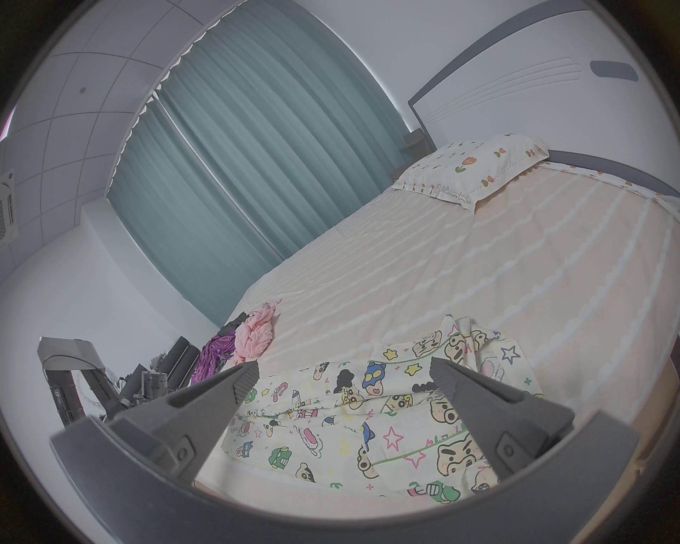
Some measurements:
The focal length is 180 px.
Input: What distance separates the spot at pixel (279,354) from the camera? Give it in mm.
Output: 505 mm
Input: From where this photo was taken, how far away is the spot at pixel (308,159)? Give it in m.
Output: 1.429 m
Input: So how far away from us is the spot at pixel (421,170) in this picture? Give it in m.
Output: 0.754 m
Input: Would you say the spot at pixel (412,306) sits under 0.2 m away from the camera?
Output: no
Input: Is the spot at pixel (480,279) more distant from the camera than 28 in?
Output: no
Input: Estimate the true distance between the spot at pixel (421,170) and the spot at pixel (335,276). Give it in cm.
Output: 64.5 cm
